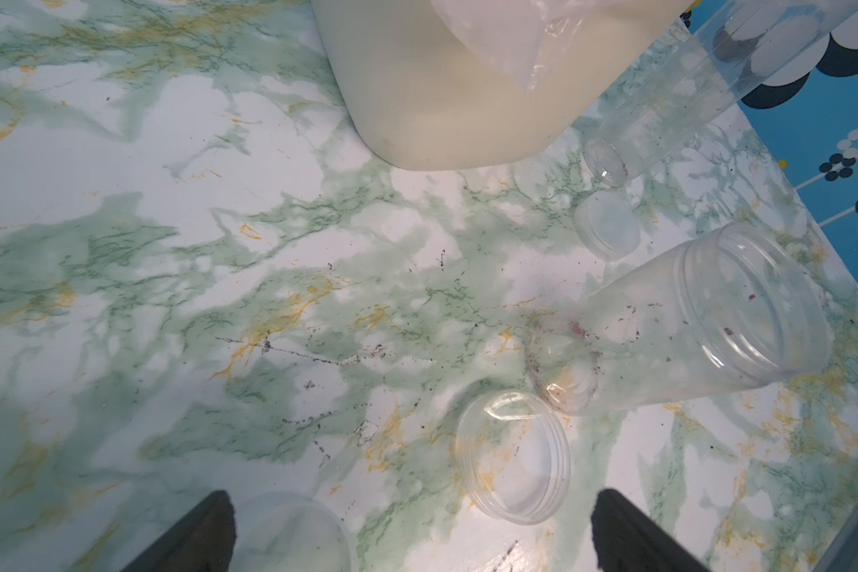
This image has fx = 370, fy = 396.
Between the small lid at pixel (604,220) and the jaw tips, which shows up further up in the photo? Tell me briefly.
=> In the photo, the small lid at pixel (604,220) appears further up.
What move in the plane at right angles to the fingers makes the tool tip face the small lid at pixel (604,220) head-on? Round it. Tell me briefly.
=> Just 6 inches right and 0 inches up.
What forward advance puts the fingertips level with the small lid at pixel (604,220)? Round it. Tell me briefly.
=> 9 inches forward.
